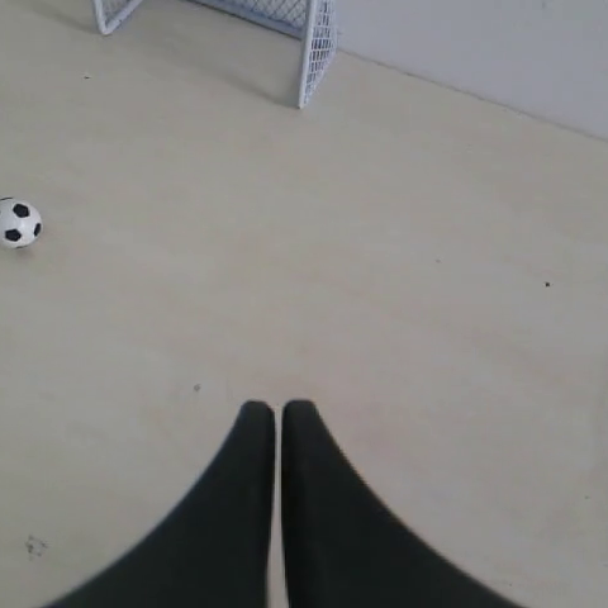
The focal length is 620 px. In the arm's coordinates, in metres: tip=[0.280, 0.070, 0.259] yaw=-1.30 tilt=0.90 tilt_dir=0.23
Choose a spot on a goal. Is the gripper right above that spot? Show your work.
Goal: pixel (318, 22)
Where the gripper would land: (250, 583)
Gap right in the picture ≈ 0.039 m
Gap up in the picture ≈ 0.396 m
Picture right, in the arm's axes = (cos(yaw), sin(yaw)) = (cos(-1.30), sin(-1.30)) = (0.267, -0.964)
Picture up, in the arm's axes = (-sin(yaw), cos(yaw)) = (0.964, 0.267)
Move = gap right * picture right + gap up * picture up = 0.039 * (0.267, -0.964) + 0.396 * (0.964, 0.267) = (0.392, 0.068) m
Target = tip + move = (0.280, 0.070) + (0.392, 0.068) = (0.672, 0.138) m
Length of the move = sqrt(0.392^2 + 0.068^2) = 0.398 m
Lined up (within 0.02 m)? 0.398 >= 0.02, so no
